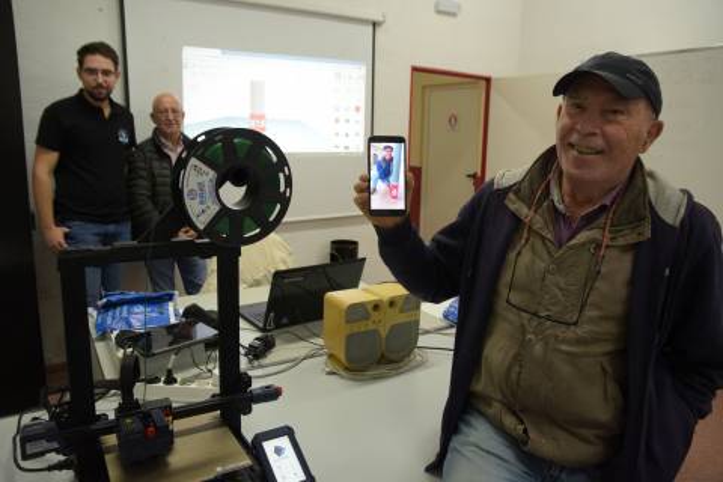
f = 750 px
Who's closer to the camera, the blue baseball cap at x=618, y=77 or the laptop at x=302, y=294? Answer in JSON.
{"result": "blue baseball cap"}
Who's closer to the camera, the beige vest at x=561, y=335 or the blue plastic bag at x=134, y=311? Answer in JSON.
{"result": "beige vest"}
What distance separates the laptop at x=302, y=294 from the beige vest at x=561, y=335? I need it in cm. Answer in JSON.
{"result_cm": 85}
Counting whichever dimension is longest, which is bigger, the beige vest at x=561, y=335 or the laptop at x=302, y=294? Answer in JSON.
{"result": "beige vest"}
